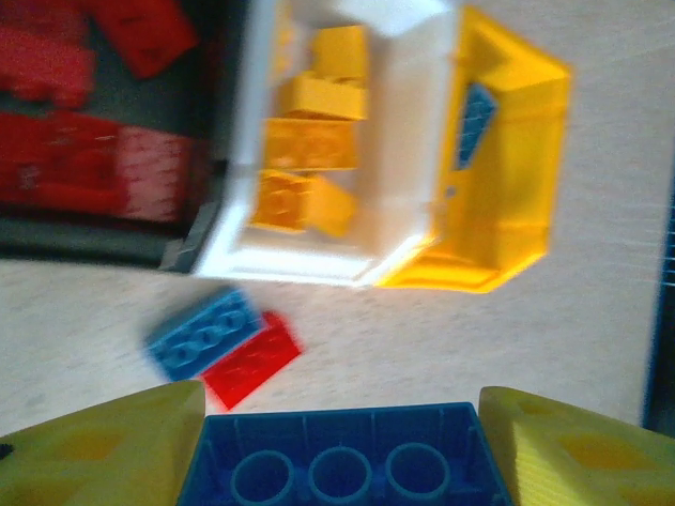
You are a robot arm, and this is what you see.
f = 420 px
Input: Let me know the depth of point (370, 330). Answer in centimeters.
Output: 33.5 cm.
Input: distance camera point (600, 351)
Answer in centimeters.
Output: 52.1 cm.
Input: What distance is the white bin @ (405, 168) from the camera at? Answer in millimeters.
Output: 261 mm.
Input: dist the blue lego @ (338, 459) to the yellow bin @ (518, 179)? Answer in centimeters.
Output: 30.8 cm.
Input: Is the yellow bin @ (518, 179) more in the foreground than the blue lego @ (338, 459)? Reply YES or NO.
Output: NO.
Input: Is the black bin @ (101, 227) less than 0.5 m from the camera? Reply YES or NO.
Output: YES.
